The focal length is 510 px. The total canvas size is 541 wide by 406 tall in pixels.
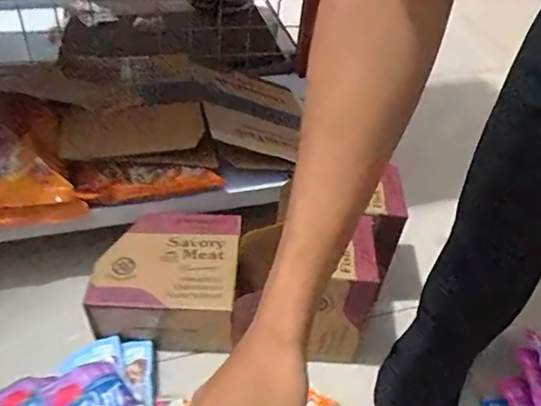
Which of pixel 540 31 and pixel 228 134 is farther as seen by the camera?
pixel 228 134

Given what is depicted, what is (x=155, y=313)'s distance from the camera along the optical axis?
60.6 centimetres

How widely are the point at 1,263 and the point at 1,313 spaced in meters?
0.08

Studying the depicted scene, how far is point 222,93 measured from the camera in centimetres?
78.0

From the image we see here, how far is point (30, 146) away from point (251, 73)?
0.42m

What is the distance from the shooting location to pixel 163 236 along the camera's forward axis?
0.66 metres

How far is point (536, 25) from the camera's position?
45.9 cm

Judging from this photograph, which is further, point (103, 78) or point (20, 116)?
point (103, 78)

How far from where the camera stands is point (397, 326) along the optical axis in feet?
2.31

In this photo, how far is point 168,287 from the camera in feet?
1.99

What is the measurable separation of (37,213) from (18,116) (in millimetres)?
121

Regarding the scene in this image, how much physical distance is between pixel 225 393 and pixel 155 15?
0.87 metres

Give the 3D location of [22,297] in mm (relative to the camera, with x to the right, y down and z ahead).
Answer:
(-348, 132, 711)

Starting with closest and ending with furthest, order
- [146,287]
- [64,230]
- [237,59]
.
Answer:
[146,287] → [64,230] → [237,59]

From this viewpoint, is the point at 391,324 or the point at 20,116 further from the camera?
the point at 391,324

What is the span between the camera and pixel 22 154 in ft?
2.02

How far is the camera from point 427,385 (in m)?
0.61

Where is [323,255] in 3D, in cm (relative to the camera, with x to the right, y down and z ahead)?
(3.3, 3.3, 31.7)

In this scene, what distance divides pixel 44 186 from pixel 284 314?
42.5cm

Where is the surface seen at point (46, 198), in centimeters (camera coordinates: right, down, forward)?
(-27.6, -0.6, 62.5)

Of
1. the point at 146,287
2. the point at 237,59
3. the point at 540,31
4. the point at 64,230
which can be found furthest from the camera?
the point at 237,59

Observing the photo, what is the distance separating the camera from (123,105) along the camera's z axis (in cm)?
69.9

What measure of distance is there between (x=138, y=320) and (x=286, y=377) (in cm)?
34.3
